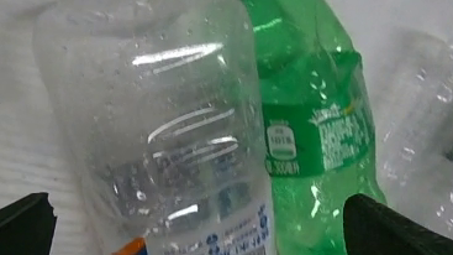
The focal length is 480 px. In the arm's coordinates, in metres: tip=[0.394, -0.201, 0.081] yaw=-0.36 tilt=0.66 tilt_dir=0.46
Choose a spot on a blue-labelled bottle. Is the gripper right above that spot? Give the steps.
Blue-labelled bottle: at (169, 206)
Where the gripper would land: (189, 196)
Error right in the image: about -0.007 m
Error up in the image: about -0.002 m
Image right, in the arm's axes = (cos(yaw), sin(yaw)) = (cos(-0.36), sin(-0.36)) = (0.936, -0.352)
Image up, in the arm's axes = (-sin(yaw), cos(yaw)) = (0.352, 0.936)
Move = error right * image right + error up * image up = -0.007 * (0.936, -0.352) + (-0.002) * (0.352, 0.936) = (-0.007, 0.001) m
New position = tip + move = (0.394, -0.201) + (-0.007, 0.001) = (0.387, -0.200) m
Distance to move = sqrt((-0.007)^2 + 0.001^2) = 0.007 m
Lined up (within 0.02 m)? 0.007 < 0.02, so yes
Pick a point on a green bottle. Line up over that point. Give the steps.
Green bottle: at (305, 119)
Where the gripper would land: (189, 196)
Error right in the image: about 0.053 m
Error up in the image: about 0.012 m
Image right, in the arm's axes = (cos(yaw), sin(yaw)) = (cos(-0.36), sin(-0.36)) = (0.936, -0.352)
Image up, in the arm's axes = (-sin(yaw), cos(yaw)) = (0.352, 0.936)
Move = error right * image right + error up * image up = 0.053 * (0.936, -0.352) + 0.012 * (0.352, 0.936) = (0.054, -0.007) m
New position = tip + move = (0.394, -0.201) + (0.054, -0.007) = (0.448, -0.208) m
Distance to move = sqrt(0.054^2 + (-0.007)^2) = 0.054 m
Lined up to begin with (within 0.02 m)? 0.054 >= 0.02, so no
